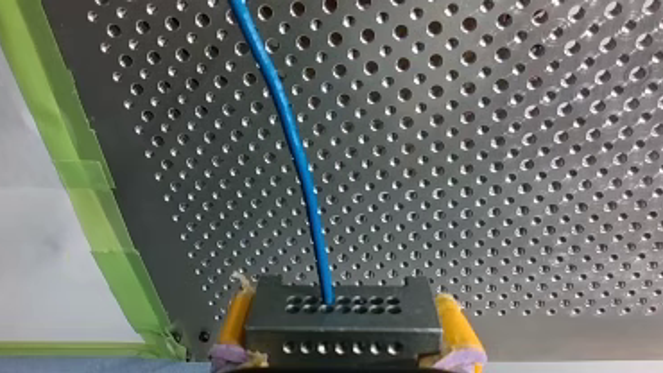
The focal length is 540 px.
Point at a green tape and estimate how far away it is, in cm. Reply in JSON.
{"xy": [63, 153], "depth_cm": 41.1}
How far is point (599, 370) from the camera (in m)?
0.53
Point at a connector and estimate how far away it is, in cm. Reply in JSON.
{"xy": [341, 332], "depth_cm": 11.2}
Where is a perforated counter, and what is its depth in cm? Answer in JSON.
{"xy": [536, 135], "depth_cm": 36.1}
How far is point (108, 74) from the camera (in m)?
0.36
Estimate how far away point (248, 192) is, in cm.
41.6
